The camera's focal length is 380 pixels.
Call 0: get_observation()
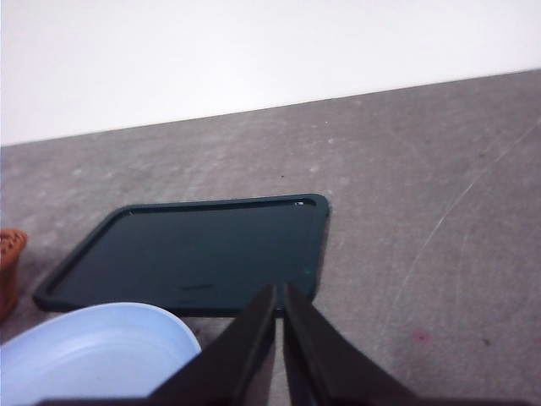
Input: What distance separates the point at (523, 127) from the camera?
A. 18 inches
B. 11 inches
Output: A
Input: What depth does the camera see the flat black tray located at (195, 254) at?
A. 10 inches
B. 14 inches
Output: B
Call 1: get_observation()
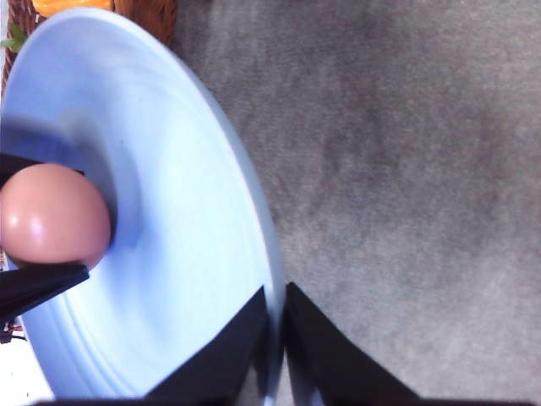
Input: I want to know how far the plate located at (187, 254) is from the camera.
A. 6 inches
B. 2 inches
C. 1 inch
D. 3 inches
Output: A
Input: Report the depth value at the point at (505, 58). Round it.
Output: 6 inches
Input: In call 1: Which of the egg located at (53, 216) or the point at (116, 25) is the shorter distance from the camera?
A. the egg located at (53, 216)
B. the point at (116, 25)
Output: B
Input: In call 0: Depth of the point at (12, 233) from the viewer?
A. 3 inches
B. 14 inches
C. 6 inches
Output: B
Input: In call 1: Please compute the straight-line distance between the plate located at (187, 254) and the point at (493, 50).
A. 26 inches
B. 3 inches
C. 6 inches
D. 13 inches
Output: C
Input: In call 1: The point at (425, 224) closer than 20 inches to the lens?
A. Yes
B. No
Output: A
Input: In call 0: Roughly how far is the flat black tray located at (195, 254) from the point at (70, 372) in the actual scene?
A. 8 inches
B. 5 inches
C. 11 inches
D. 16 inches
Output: B
